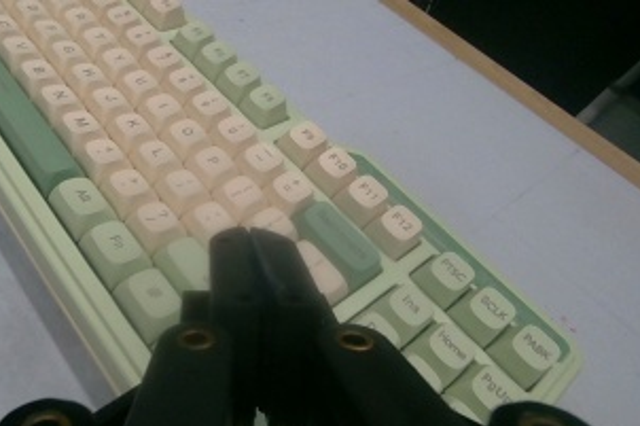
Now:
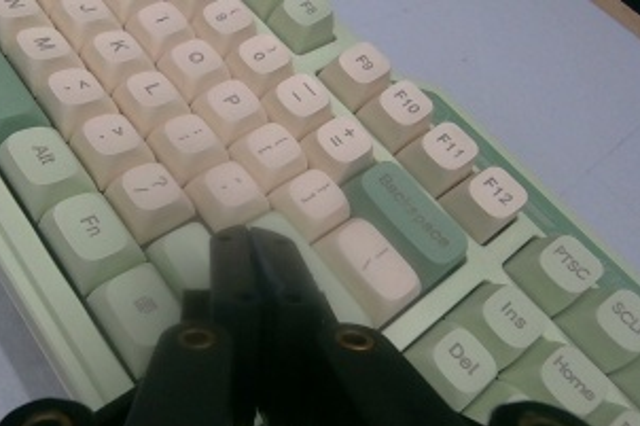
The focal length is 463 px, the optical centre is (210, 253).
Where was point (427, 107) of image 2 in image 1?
[351, 165]
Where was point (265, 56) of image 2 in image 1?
[237, 130]
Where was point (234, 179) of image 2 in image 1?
[215, 213]
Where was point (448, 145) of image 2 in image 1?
[367, 190]
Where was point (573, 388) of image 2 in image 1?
[451, 352]
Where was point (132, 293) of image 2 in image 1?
[146, 285]
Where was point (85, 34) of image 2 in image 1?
[109, 116]
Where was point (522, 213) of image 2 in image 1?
[423, 238]
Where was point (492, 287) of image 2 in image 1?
[399, 287]
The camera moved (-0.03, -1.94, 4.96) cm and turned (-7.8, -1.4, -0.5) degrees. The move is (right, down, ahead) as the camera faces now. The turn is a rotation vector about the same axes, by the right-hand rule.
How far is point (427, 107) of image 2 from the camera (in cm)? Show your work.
Match in image 1: (351, 165)
Lens distortion: small
With the camera's turn undone = (351, 165) rotated by (7.8, 1.4, 0.5) degrees = (370, 98)
Parallax in x = 370 - 427 = -57 px
Pixels from centre = 370 - 210 = 160 px
Depth = (focal length * move right - pixels from centre * move ahead) / parallax = (463 * (-0.03) - 160 * 4.96) / (-57) = (-13.89 - 793.6) / (-57) = -807.49 / (-57) = 14.2 cm
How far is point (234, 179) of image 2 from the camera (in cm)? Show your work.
Match in image 1: (215, 213)
Lens distortion: small
With the camera's turn undone = (215, 213) rotated by (7.8, 1.4, 0.5) degrees = (227, 148)
Parallax in y = 148 - 179 = -31 px
Pixels from centre = 148 - 253 = -105 px
Depth = (focal length * move down - pixels from centre * move ahead) / parallax = (463 * (-1.94) - (-105) * 4.96) / (-31) = (-898.22 - (-520.8)) / (-31) = -377.42 / (-31) = 12.2 cm
